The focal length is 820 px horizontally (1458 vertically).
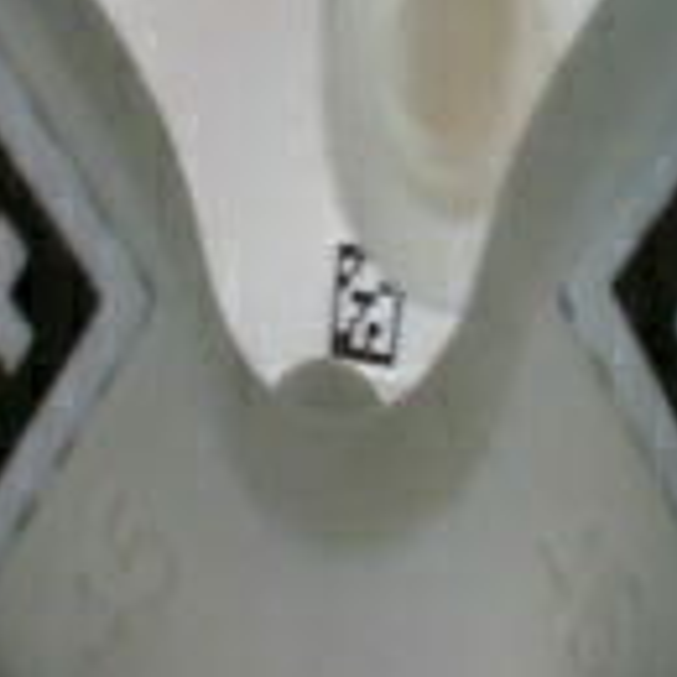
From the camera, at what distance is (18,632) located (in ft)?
0.21

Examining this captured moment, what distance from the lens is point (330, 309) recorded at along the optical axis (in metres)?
0.23

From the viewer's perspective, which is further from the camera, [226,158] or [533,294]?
[226,158]

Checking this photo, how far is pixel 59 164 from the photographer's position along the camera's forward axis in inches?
2.20

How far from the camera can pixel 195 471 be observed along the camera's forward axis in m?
0.06

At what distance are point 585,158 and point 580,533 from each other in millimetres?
17

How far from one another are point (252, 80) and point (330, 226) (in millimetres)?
31

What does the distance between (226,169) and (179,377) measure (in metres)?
0.17

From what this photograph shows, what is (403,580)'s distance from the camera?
67 mm

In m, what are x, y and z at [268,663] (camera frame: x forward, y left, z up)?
(0.068, 0.006, -0.015)

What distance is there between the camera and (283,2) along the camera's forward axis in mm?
212

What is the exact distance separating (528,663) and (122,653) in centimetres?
3.3

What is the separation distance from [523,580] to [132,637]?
0.103 ft

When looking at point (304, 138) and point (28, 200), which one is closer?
point (28, 200)

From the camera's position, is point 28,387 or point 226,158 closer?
point 28,387

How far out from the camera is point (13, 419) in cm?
6.1

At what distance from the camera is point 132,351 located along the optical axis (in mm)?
60

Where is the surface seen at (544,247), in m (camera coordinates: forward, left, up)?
(0.061, -0.015, 0.004)

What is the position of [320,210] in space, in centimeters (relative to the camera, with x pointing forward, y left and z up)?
(22.6, 0.5, 2.0)

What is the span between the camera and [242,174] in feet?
0.73
